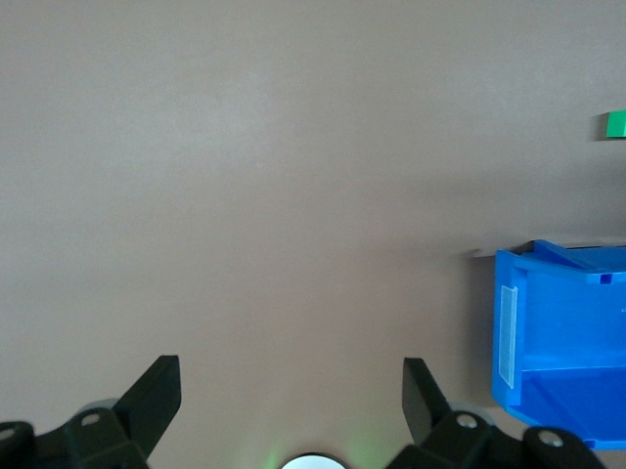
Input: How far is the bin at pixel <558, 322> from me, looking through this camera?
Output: 0.599 meters
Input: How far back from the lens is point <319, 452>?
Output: 0.687 meters
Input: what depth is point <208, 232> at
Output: 0.605 meters
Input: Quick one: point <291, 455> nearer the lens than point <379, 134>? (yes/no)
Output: no
